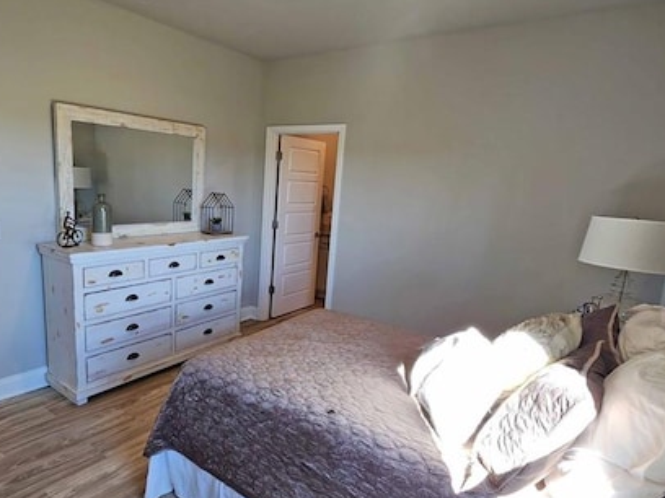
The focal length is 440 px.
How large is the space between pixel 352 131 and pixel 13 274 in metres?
2.82

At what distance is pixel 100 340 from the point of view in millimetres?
2749

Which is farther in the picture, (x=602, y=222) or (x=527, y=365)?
(x=602, y=222)

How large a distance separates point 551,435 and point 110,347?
262cm

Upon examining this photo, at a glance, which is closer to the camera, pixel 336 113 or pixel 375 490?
pixel 375 490

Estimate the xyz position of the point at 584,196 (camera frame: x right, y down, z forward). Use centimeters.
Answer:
(162, -34, 309)

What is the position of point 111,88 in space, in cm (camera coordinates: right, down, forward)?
(-160, -115, 306)

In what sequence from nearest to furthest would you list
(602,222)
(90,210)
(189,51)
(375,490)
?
(375,490)
(602,222)
(90,210)
(189,51)

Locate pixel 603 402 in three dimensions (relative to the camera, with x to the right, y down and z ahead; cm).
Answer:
(75, 43, 131)

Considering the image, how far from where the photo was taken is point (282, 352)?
208 centimetres

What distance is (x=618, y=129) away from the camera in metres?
2.96

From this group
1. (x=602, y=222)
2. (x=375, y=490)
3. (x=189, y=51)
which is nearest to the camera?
(x=375, y=490)

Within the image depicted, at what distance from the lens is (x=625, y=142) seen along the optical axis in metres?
2.95

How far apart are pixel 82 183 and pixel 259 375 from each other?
212 centimetres

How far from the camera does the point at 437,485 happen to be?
134cm

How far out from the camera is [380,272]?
3903 millimetres

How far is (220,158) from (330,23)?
5.04ft

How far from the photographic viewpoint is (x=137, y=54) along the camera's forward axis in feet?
10.5

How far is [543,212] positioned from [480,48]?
126cm

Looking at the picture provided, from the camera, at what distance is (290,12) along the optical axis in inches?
120

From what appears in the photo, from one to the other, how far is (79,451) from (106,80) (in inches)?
96.0

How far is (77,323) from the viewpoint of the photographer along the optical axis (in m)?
2.61

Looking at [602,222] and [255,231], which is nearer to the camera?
[602,222]
